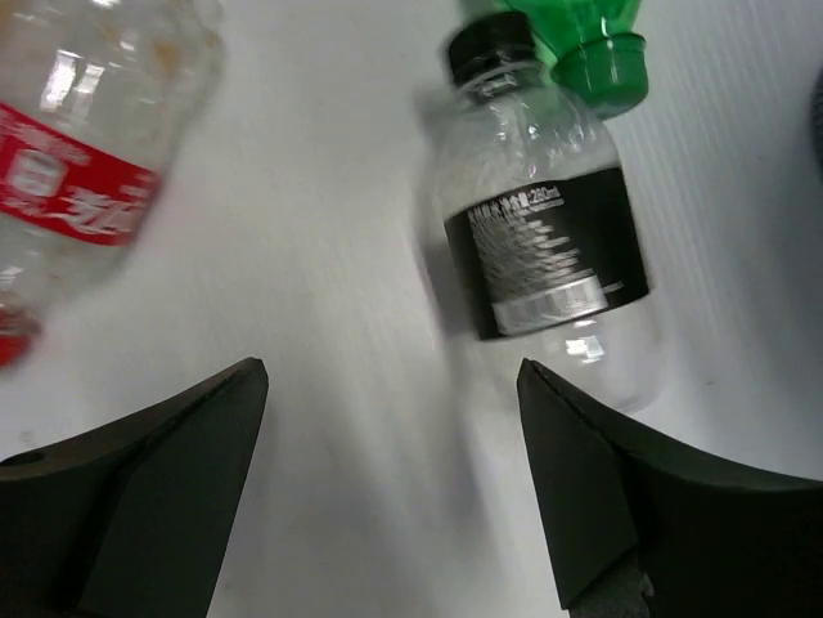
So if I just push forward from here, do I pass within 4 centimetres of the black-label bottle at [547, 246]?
nope
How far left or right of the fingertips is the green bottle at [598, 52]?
right: 6.8 centimetres
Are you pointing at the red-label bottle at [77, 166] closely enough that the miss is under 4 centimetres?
nope
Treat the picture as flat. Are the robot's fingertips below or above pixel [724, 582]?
above
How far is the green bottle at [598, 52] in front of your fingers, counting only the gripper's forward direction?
9.1 centimetres
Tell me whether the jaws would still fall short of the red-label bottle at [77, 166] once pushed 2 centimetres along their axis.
yep
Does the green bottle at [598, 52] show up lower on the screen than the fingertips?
nope
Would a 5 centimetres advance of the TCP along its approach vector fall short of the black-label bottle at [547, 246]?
nope
